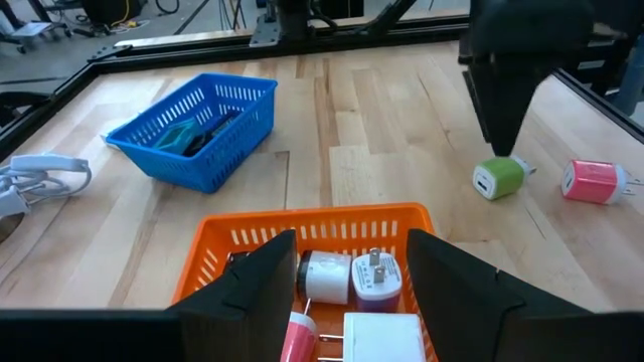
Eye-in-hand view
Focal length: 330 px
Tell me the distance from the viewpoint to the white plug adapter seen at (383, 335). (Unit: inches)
Somewhere near 7.0 inches.
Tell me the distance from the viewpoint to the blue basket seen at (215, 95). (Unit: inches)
Somewhere near 16.2 inches.
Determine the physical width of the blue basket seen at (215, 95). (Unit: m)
About 0.151 meters.
